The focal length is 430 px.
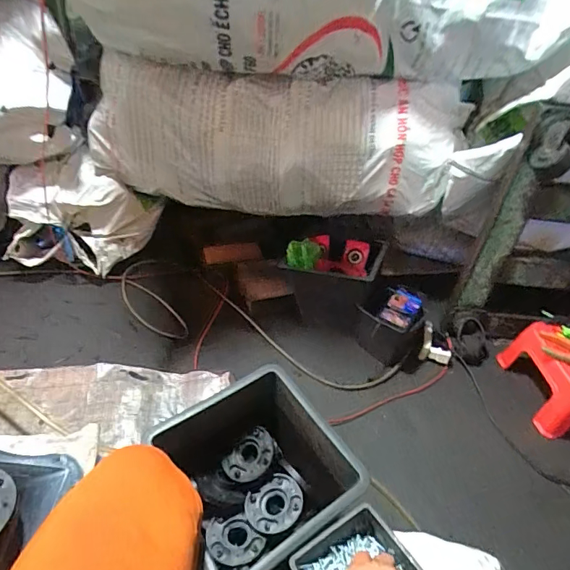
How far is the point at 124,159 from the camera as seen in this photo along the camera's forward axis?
1079 mm

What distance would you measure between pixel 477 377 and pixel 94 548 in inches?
38.13

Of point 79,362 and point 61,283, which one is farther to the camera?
point 61,283

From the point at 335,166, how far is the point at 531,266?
0.551 metres

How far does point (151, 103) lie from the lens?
977 mm

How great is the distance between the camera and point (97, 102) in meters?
1.132

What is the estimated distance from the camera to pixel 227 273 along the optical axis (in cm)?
128.9

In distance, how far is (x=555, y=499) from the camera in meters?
0.922

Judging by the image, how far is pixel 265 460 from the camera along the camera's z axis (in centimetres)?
75.8

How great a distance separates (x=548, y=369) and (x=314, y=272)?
58.6 cm

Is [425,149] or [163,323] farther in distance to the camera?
[163,323]

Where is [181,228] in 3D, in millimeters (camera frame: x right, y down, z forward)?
(-310, -171, 1295)

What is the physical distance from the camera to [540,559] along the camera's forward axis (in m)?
0.909

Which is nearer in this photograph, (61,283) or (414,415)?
(414,415)

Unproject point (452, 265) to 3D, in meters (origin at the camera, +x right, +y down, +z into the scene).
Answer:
(0.571, -0.065, 1.467)

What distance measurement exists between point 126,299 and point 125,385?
280 mm

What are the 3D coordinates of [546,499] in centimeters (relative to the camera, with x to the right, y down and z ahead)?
(56.0, 45.9, 92.2)

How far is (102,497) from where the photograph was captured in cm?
47.8

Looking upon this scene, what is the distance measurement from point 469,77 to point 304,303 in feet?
2.130

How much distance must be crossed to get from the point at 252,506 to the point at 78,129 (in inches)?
39.45

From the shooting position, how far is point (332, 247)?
1.300 meters
